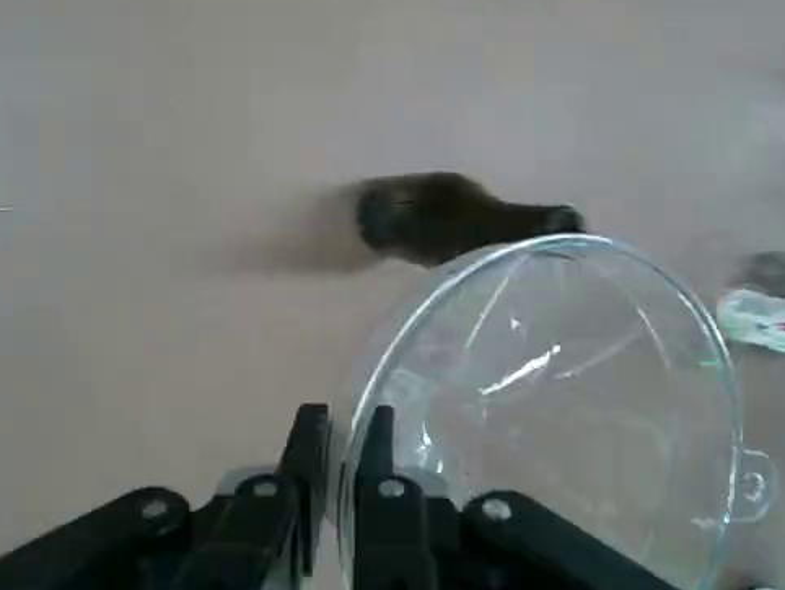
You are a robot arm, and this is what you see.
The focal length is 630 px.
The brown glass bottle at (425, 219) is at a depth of 52.1 cm.
